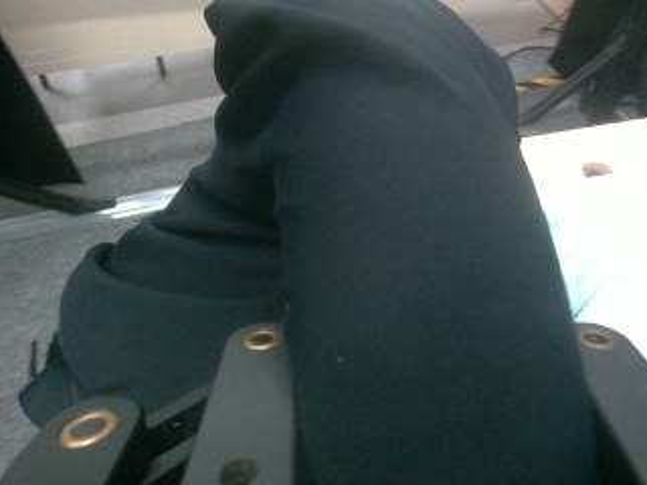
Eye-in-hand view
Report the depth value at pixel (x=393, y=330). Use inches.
2.5 in
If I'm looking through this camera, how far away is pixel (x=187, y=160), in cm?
146.3 cm
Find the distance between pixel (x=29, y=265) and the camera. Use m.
1.256 m
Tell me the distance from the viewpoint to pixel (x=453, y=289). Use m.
0.065 m
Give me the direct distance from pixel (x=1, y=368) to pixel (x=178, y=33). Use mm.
1013 mm
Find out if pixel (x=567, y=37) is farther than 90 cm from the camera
yes
